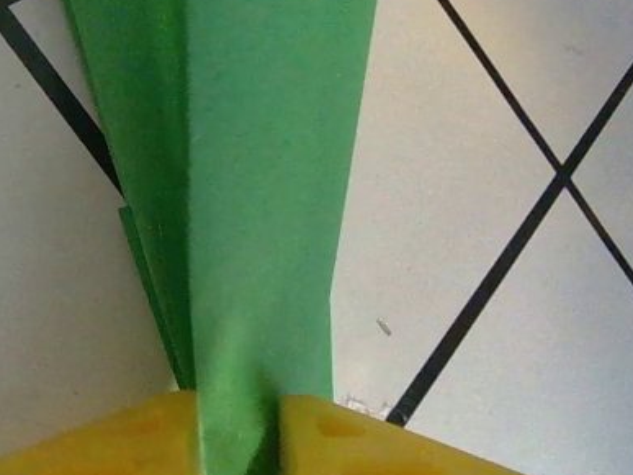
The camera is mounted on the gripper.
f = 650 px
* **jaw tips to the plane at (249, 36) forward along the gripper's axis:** 5 centimetres.
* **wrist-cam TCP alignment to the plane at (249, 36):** Right: 0 centimetres / up: 4 centimetres.
